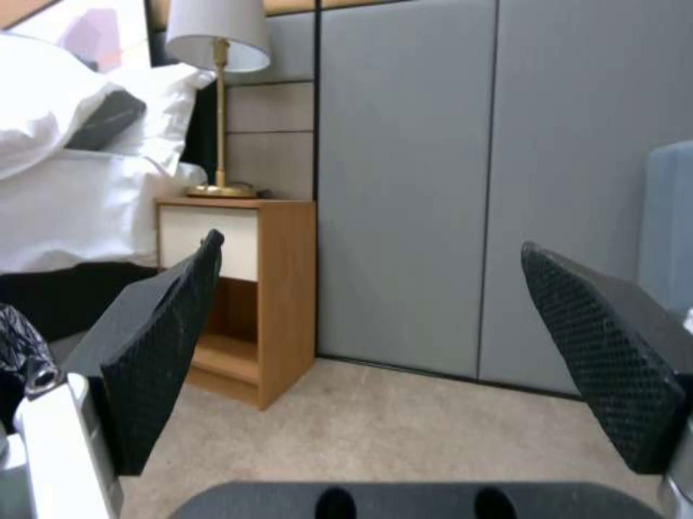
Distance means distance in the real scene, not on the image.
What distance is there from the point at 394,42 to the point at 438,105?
0.677 feet

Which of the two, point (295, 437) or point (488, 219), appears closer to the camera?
point (295, 437)

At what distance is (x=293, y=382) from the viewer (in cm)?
109.8

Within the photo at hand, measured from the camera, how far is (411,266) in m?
1.17

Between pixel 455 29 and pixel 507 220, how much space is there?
46.1 cm

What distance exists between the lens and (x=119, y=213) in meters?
0.91

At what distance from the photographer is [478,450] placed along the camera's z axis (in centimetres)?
83.1

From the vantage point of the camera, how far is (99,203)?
2.859 feet

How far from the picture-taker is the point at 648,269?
2.953 feet

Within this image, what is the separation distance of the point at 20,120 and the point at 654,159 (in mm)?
1443

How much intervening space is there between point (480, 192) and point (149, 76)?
1.12 metres

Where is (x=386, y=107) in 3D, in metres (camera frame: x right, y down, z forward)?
(0.132, -0.370, 1.134)

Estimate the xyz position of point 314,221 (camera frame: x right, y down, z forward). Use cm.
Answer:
(-10.5, -9.6, 117.2)

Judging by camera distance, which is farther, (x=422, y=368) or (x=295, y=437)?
(x=422, y=368)

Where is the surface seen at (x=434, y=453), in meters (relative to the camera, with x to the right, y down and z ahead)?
(0.207, 0.338, 0.813)

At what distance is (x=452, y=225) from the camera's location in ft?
3.66

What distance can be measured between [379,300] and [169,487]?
29.06 inches

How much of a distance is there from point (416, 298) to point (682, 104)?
812 mm

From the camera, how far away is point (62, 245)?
2.561ft

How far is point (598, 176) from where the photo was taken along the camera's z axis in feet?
3.23

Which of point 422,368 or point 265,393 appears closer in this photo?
point 265,393
